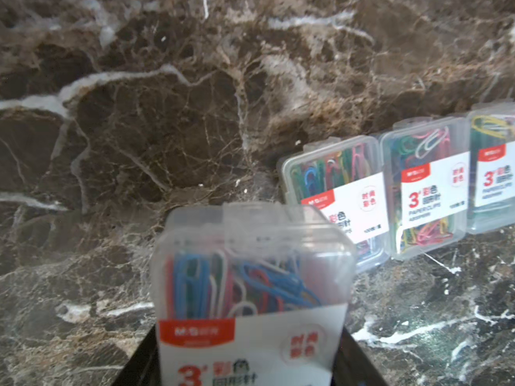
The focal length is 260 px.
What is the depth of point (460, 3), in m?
0.15
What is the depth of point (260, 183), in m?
0.15
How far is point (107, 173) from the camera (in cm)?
13.2
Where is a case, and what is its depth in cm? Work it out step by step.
Position in the image: (507, 125)
Edge pixels: (508, 101), (508, 224)
Size in the image = 224 − 101 = 123 px
Real size ≈ 7.0 cm
Depth = focal length × real size ÷ size in the image = 260 × 7.0 ÷ 123 = 14.8 cm
